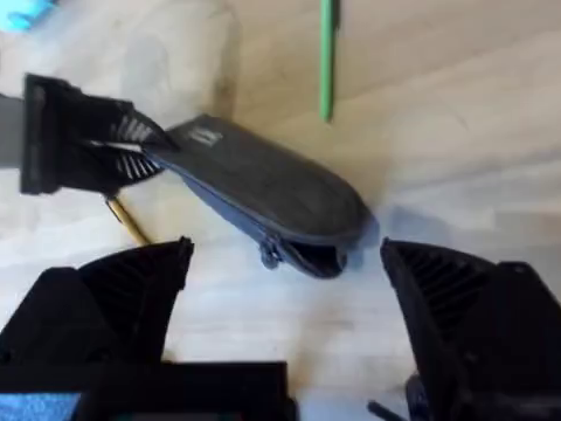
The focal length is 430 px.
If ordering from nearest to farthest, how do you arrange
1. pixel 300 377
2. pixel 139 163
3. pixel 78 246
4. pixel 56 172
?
pixel 56 172
pixel 139 163
pixel 300 377
pixel 78 246

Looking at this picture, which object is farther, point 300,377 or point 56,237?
point 56,237

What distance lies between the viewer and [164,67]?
0.527m

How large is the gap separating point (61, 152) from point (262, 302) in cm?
24.9

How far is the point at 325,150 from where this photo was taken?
41.4 centimetres

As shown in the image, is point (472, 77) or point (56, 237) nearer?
point (472, 77)

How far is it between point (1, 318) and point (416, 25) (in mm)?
874

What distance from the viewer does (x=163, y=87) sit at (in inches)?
20.90

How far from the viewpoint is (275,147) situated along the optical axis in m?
0.409

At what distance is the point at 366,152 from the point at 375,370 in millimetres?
203

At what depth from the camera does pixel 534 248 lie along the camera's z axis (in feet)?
1.059

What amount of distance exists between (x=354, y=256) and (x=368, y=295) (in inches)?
1.49

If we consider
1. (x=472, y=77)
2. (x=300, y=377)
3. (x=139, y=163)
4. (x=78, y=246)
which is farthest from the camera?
(x=78, y=246)

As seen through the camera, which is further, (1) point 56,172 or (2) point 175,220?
(2) point 175,220

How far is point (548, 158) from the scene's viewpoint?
31.2 cm

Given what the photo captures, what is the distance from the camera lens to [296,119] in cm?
42.9

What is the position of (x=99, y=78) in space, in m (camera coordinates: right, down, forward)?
(-0.254, -0.185, 0.600)

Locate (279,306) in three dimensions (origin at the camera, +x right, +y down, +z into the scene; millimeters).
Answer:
(-1, 103, 459)

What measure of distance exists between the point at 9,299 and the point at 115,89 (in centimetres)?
48.2

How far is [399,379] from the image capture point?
1.283 feet

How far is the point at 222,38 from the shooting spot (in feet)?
1.548

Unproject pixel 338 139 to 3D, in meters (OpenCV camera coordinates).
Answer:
(0.055, -0.067, 0.406)

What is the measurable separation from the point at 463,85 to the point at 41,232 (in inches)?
26.69
